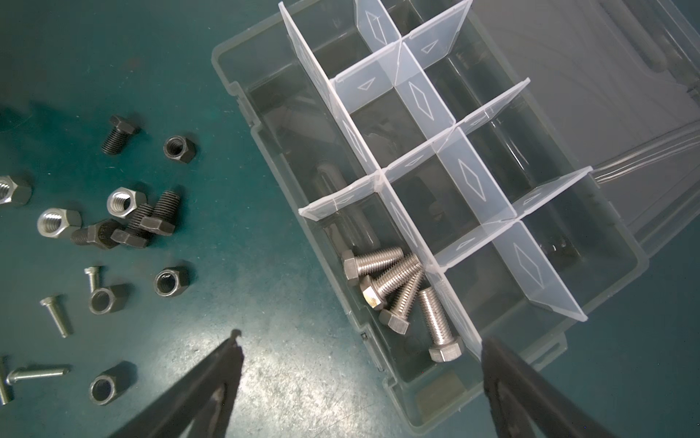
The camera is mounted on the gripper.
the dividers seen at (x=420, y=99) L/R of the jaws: Right
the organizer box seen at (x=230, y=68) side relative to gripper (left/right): Left
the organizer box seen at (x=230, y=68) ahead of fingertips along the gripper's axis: 6.8 in
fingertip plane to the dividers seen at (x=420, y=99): 6.3 in
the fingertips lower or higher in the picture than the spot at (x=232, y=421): Higher
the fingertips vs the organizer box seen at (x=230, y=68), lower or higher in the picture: Lower
